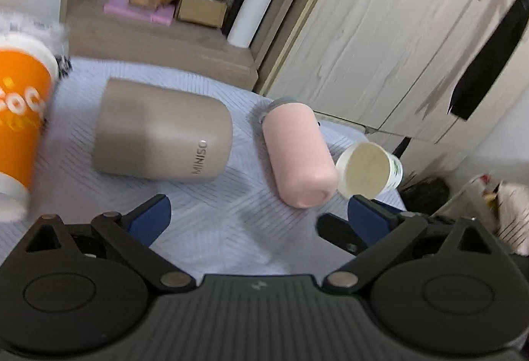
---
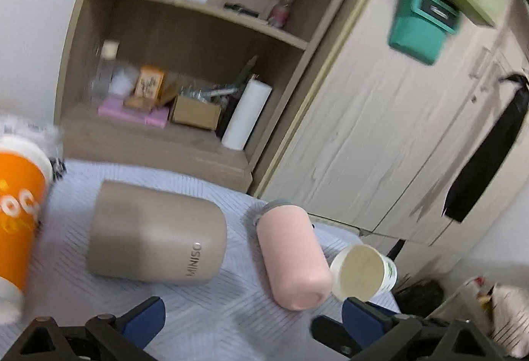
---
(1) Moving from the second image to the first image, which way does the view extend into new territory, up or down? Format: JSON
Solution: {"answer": "down"}
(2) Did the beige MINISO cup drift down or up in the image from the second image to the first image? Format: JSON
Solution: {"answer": "up"}
